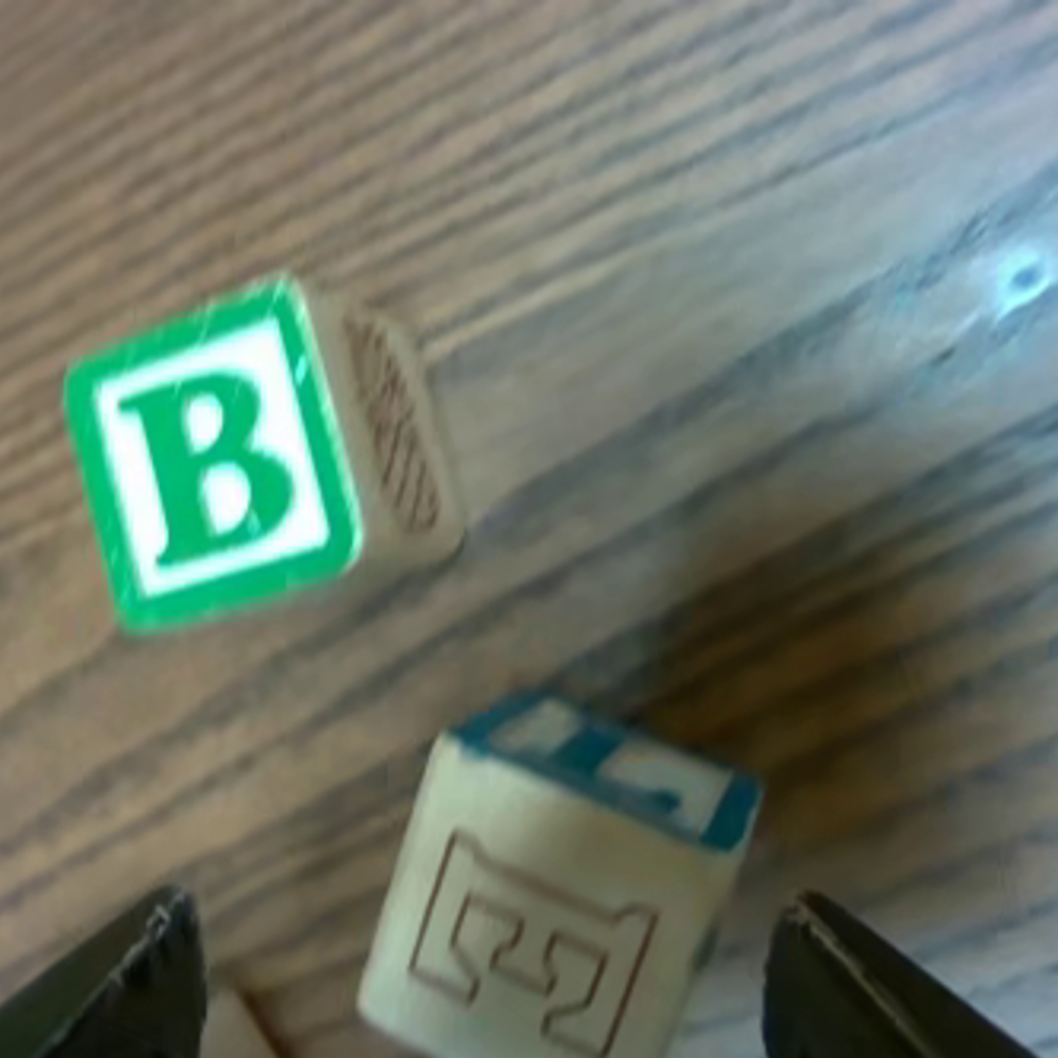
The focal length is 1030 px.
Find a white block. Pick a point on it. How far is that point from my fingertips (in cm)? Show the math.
Where the fingertips would meet: at (477, 945), depth ≈ 9.5 cm
White block: at (576, 837), depth ≈ 9.3 cm
Forward = object depth − fingertip depth = 9.3 − 9.5 = -0.2 cm
Right of the fingertips ≈ 0.9 cm
Down from the fingertips ≈ -1.0 cm
Total distance = √(forward² + right² + down²) = √((-0.2)² + 0.9² + (-1.0)²) = 1.4 cm
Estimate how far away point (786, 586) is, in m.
0.116
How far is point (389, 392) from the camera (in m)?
0.115
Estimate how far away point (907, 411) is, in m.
0.111
